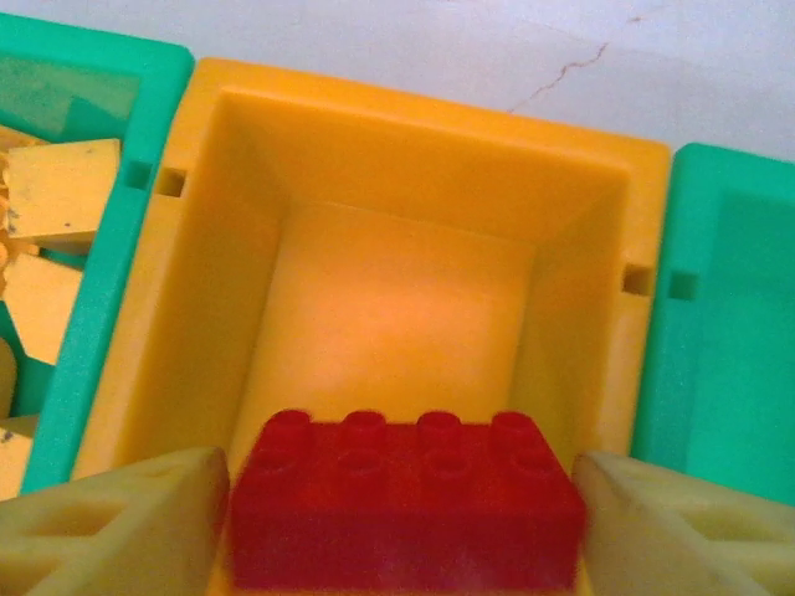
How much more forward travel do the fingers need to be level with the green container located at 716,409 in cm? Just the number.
7.5
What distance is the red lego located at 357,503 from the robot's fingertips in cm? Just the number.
1.7
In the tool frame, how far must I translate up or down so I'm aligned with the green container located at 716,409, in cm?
down 4.6
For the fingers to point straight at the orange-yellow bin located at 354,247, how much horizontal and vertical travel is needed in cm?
left 1.8, up 0.5
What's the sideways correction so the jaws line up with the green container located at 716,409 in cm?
right 11.8
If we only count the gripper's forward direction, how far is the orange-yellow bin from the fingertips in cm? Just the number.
10.9
